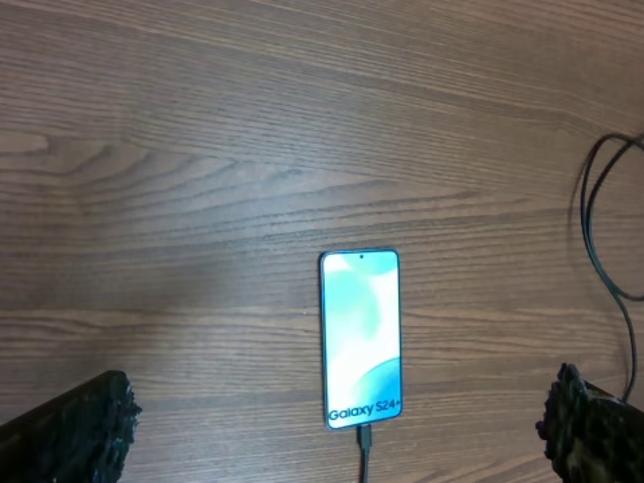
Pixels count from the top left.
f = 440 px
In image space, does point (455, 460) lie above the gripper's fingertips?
no
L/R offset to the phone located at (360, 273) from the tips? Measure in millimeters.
12 mm to the right
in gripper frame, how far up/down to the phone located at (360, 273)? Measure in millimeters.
124 mm down
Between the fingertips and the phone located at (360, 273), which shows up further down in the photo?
the fingertips
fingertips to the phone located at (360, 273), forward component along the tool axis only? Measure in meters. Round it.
0.27 m
